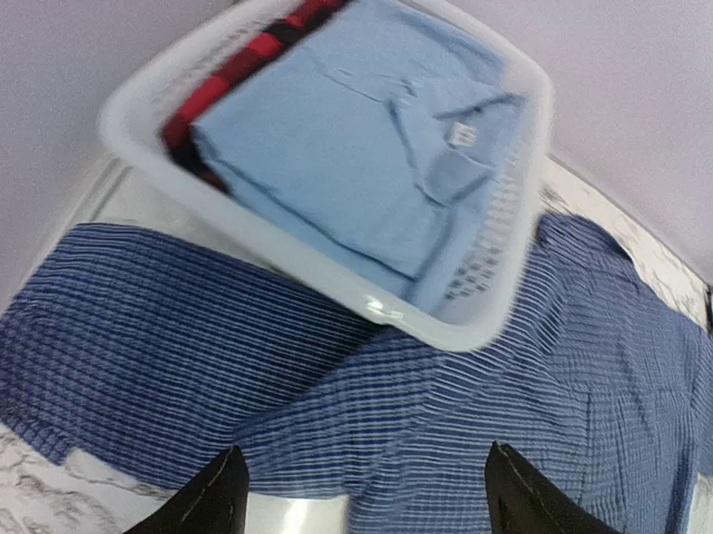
Camera depth of the white slatted plastic basket at pixel (x=474, y=310) relative to the collar: closer.
With respect to the white slatted plastic basket at pixel (x=474, y=310), the fingertips show up on the left side of the frame.
Measured against the collar, the light blue cloth at pixel (x=338, y=144) falls to the left in the image.
